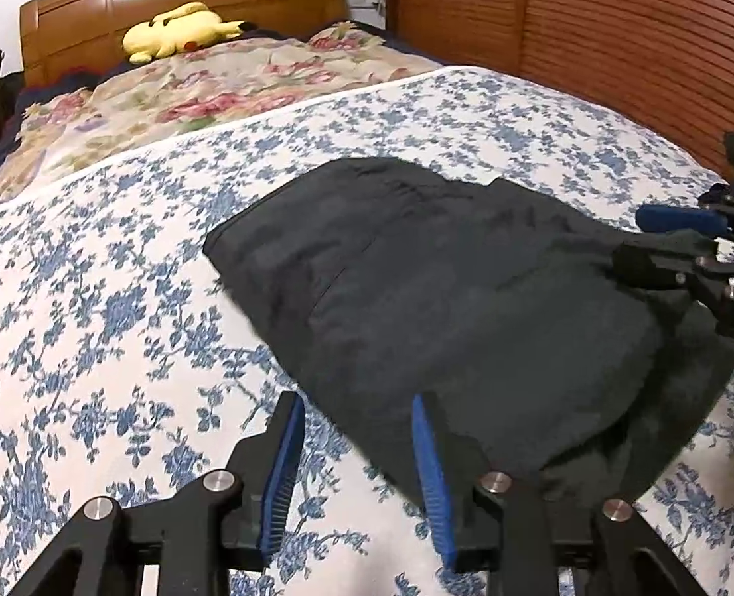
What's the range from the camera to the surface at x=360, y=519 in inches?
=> approximately 7.2in
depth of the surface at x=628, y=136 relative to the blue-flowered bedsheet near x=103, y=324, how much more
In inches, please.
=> approximately 10.1in
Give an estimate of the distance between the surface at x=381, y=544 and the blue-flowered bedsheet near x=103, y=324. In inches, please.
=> approximately 10.6in
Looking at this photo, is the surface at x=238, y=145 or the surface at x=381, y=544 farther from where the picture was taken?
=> the surface at x=238, y=145
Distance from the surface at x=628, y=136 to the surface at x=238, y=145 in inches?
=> approximately 24.6in
